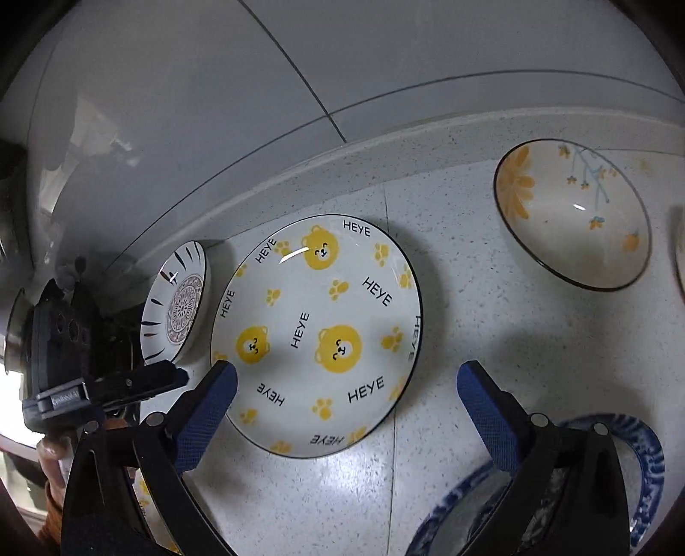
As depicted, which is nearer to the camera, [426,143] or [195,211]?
[426,143]

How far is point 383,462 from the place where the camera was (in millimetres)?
155

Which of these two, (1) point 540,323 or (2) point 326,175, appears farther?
(2) point 326,175

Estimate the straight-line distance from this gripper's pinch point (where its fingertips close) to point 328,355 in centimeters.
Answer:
7.7

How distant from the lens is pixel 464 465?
131 millimetres

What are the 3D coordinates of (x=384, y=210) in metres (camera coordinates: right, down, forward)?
(0.039, -0.073, 0.236)

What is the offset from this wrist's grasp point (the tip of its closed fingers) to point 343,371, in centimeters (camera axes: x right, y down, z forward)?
(0.0, 2.7, 6.4)

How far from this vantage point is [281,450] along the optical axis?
167 millimetres

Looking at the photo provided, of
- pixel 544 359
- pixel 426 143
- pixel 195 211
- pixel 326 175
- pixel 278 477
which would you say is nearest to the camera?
pixel 544 359

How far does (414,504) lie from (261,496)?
137 millimetres

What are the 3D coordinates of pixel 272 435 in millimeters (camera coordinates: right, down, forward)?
(-56, 117, 181)

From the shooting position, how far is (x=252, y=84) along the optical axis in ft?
0.56

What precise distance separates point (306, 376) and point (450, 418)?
0.12 meters

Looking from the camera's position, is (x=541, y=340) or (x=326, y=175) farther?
(x=326, y=175)

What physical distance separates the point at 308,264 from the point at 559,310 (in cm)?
21.8

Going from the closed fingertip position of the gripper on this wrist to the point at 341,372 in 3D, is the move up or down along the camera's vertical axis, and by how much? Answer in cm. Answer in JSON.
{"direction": "down", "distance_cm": 2.8}

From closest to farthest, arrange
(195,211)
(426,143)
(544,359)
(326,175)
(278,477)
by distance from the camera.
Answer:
(544,359), (278,477), (426,143), (326,175), (195,211)

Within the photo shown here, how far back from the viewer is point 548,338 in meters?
0.14

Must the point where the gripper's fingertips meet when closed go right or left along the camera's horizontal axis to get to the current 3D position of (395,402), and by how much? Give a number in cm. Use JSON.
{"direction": "right", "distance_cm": 3.2}

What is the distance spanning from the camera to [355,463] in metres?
0.16

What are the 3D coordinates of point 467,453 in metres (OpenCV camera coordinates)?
(0.083, 0.110, 0.134)

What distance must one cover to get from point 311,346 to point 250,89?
0.773 ft

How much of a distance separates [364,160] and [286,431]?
0.25 m

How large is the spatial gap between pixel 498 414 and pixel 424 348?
0.11 m

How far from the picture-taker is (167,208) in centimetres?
31.8

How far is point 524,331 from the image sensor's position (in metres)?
0.15

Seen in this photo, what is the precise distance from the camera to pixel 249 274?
0.871 ft
